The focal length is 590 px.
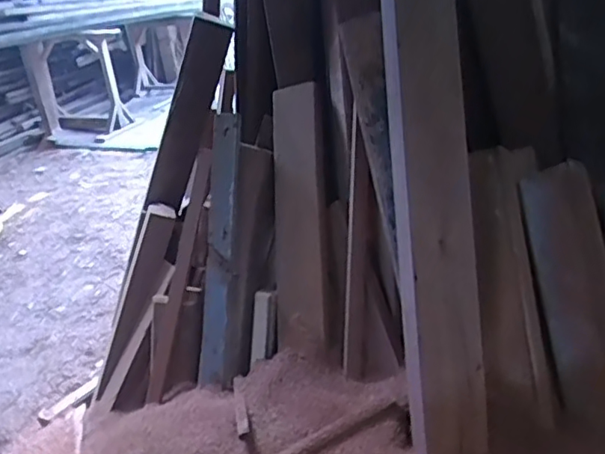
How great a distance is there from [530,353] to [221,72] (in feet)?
3.082

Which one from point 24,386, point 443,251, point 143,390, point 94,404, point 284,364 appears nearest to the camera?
point 443,251

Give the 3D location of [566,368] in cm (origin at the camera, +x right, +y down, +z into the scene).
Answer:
(50.2, 26.9, 111.4)

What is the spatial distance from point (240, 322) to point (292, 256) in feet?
0.614

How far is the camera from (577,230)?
105.0 centimetres

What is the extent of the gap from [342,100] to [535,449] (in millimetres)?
774

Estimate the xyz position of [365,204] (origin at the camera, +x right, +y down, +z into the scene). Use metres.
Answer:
(0.125, -0.045, 1.164)

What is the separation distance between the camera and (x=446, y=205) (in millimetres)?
1005

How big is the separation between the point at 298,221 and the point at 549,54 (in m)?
0.580

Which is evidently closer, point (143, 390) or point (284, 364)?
point (284, 364)

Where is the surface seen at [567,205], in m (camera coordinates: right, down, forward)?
(0.471, -0.038, 1.040)

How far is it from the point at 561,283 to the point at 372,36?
1.858ft

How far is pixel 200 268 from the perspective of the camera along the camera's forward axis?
4.669 feet

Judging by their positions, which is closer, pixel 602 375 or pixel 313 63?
pixel 602 375

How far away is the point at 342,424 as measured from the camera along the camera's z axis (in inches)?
45.39

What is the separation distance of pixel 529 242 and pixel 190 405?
2.564ft

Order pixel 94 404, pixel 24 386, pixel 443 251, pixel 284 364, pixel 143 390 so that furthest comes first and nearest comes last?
pixel 24 386, pixel 94 404, pixel 143 390, pixel 284 364, pixel 443 251

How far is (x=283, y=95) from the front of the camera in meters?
1.248

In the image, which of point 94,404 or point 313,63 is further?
point 94,404

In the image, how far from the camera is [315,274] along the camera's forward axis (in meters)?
1.272

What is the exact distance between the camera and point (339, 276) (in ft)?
4.134

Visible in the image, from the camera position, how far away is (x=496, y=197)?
1021 mm

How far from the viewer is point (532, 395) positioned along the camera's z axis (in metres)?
1.118
